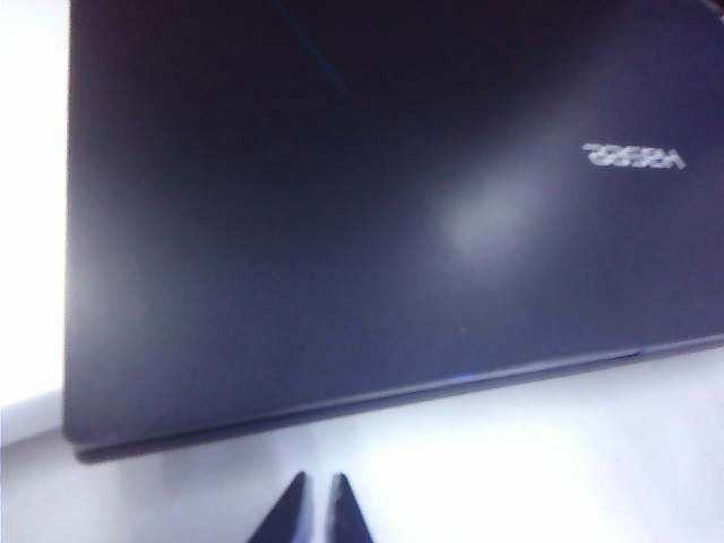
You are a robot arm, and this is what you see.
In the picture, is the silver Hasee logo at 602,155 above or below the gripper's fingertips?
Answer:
Above
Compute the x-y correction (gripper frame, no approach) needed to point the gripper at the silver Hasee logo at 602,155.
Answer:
Right by 9.3 cm / up by 2.5 cm
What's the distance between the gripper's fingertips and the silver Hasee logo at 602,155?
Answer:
About 15.6 cm
